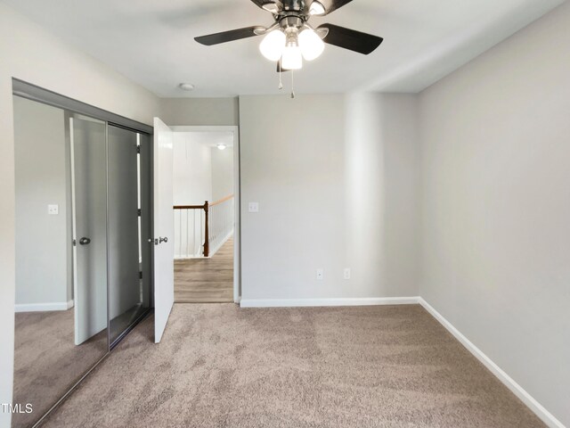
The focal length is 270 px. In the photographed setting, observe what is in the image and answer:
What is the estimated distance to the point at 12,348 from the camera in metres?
1.43

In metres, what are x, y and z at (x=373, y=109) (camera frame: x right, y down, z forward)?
(0.98, -1.16, 2.93)

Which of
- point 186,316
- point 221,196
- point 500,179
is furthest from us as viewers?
point 221,196

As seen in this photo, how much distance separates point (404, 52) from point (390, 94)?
0.95m

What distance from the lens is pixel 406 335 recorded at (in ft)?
7.99

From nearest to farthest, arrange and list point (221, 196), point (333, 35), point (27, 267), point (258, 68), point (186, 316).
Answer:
1. point (333, 35)
2. point (27, 267)
3. point (258, 68)
4. point (186, 316)
5. point (221, 196)

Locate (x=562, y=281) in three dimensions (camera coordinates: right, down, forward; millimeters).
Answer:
(1551, 376, 1483)

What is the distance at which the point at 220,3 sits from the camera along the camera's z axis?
1458mm

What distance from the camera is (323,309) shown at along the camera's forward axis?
296 cm

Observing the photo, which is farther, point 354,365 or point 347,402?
point 354,365

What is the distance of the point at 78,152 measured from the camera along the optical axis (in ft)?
6.21

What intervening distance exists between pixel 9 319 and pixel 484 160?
127 inches

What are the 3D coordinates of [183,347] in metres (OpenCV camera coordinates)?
(-0.88, 1.15, 2.30)

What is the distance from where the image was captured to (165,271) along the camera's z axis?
2621 millimetres

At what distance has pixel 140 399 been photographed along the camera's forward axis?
1.73 metres

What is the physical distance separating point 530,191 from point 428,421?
153 centimetres

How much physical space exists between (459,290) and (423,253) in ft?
2.10

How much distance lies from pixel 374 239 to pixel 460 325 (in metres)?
1.10

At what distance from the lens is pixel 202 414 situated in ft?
5.31

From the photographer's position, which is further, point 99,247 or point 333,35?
point 99,247

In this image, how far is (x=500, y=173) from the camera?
1.89m

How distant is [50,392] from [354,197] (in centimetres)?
294
